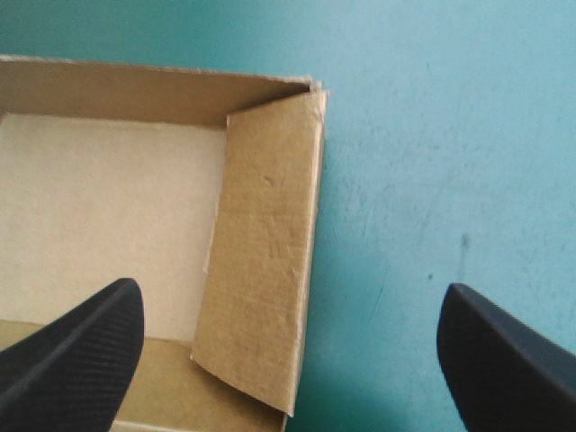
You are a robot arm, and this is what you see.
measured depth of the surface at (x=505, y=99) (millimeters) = 348
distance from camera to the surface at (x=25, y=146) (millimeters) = 387
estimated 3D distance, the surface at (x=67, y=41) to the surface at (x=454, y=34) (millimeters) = 334
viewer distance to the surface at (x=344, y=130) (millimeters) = 359
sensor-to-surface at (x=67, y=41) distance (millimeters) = 400
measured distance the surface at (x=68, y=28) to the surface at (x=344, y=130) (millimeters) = 264
